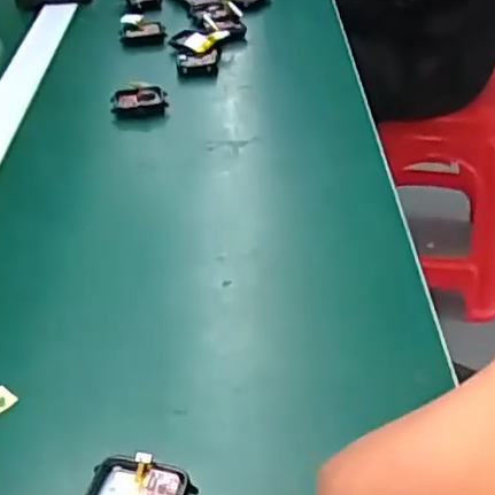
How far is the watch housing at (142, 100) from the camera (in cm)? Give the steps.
Edges: (111, 103), (167, 100)
True size ≈ 4.9 cm
Size in the image = sqrt((167 - 111)^2 + (103 - 100)^2) = 56 px
Focal length ≈ 700 px
Distance = focal length * true size / size in the image = 700 * 4.9 / 56 = 61.3 cm
